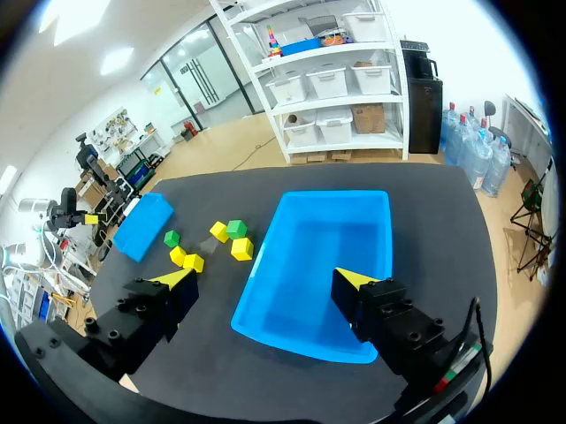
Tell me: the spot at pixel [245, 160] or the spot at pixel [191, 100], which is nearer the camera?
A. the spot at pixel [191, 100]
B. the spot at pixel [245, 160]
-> B
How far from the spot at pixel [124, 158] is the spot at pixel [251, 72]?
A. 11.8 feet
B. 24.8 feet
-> A
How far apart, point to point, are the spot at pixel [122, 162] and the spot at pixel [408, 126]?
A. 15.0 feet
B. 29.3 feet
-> A
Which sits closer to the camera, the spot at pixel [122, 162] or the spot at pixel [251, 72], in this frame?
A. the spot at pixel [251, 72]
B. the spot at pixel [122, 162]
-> A
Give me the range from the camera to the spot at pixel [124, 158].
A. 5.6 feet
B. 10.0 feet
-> B
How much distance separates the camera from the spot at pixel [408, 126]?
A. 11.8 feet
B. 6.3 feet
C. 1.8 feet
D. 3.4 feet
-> D
